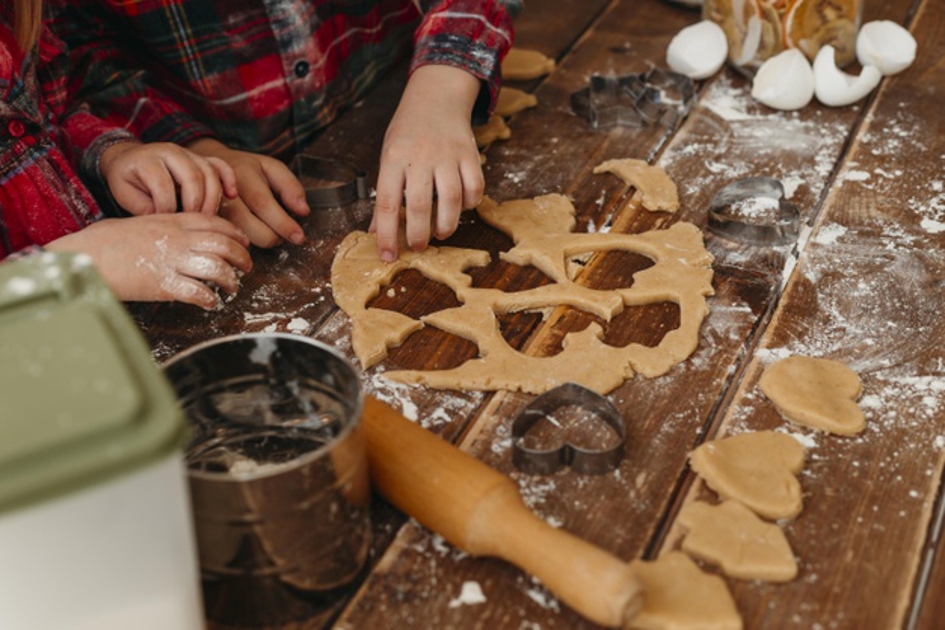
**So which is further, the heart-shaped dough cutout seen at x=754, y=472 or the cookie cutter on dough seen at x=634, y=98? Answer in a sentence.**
Given the heart-shaped dough cutout seen at x=754, y=472 and the cookie cutter on dough seen at x=634, y=98, the farther one from the lens is the cookie cutter on dough.

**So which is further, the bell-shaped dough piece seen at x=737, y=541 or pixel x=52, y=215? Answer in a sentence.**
Given the bell-shaped dough piece seen at x=737, y=541 and pixel x=52, y=215, the farther one from the lens is pixel x=52, y=215.

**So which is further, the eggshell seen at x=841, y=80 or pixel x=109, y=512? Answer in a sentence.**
Given the eggshell seen at x=841, y=80 and pixel x=109, y=512, the farther one from the lens is the eggshell seen at x=841, y=80.

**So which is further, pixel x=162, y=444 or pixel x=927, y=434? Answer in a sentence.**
Given pixel x=162, y=444 and pixel x=927, y=434, the farther one from the lens is pixel x=927, y=434.

